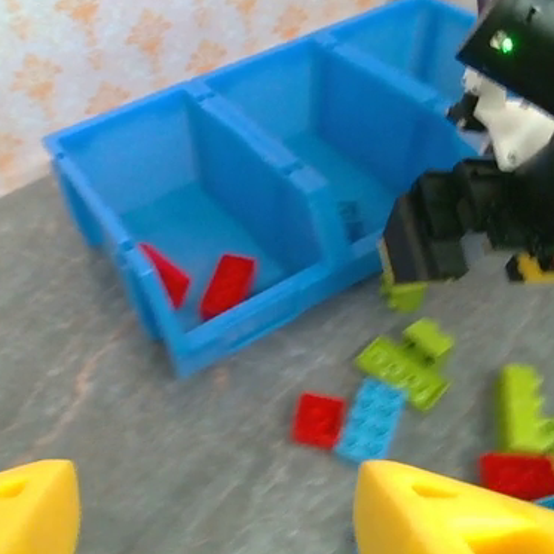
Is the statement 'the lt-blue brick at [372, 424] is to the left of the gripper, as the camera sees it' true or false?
false
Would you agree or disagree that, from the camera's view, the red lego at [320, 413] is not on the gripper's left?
agree
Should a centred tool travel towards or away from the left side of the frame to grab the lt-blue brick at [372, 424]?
away from
